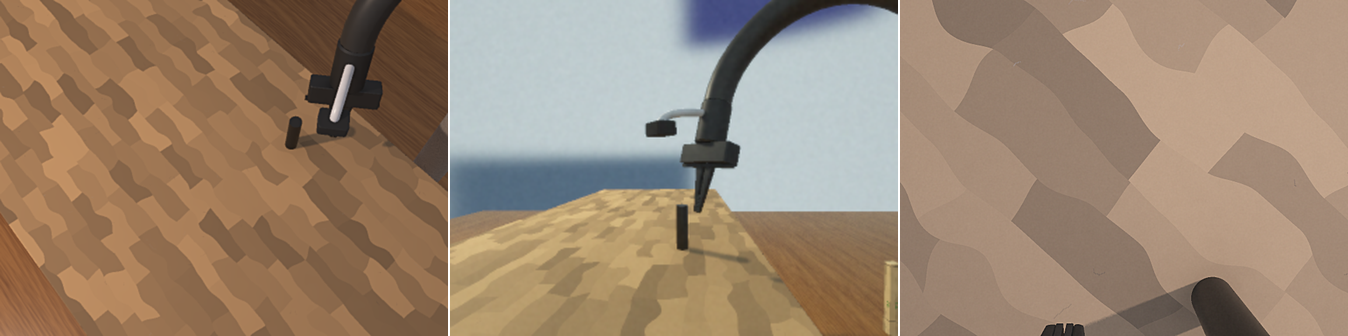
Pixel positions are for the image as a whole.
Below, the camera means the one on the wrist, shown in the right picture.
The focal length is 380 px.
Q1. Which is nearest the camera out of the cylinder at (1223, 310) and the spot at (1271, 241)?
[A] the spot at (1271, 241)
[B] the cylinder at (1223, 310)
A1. [B]

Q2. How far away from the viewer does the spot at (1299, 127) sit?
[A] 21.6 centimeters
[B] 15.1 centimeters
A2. [A]

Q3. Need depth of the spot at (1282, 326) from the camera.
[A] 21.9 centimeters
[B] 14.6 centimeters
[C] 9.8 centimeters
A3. [A]

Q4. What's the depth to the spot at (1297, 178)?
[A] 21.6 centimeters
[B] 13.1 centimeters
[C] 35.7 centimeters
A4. [A]

